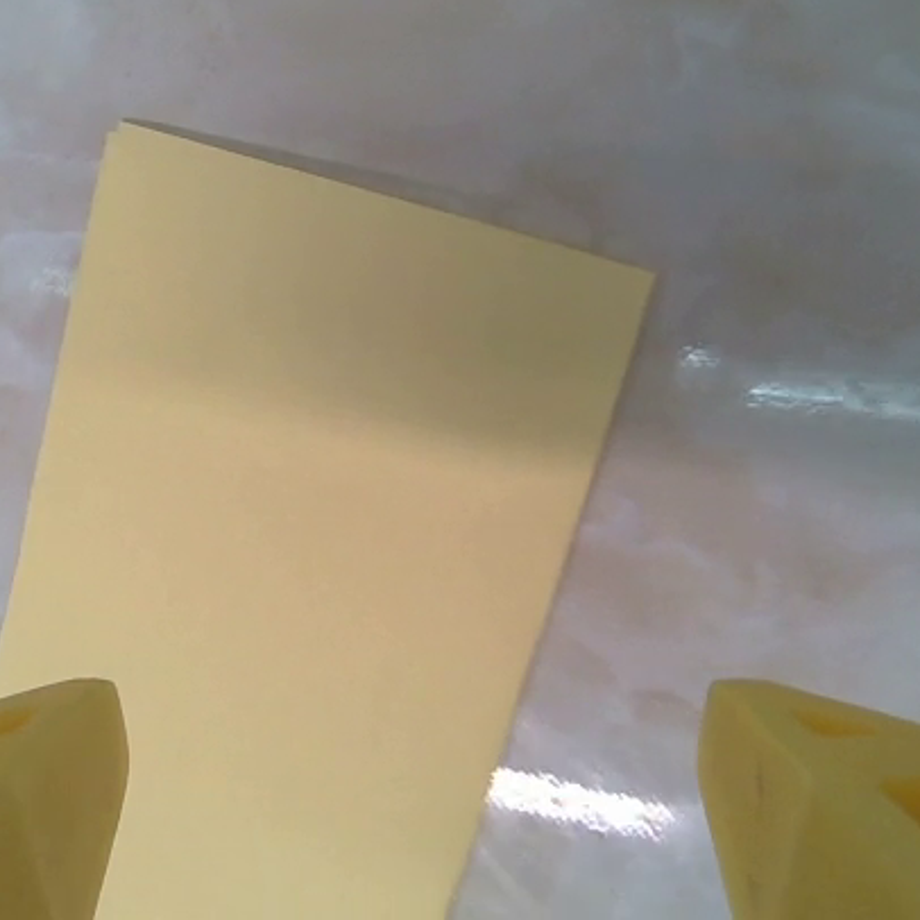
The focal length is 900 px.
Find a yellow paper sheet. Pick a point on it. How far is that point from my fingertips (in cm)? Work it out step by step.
Where the fingertips would meet: pixel (414, 722), depth ~ 9.3 cm
Yellow paper sheet: pixel (334, 399), depth ~ 14.9 cm
Forward = object depth - fingertip depth = 14.9 - 9.3 = 5.6 cm
Right of the fingertips ~ -1.3 cm
Down from the fingertips ~ -3.3 cm
Distance = sqrt(forward**2 + right**2 + down**2) = sqrt(5.6**2 + (-1.3)**2 + (-3.3)**2) = 6.6 cm
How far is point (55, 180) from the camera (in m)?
0.153
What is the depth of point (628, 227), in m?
0.138
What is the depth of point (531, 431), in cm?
14.4
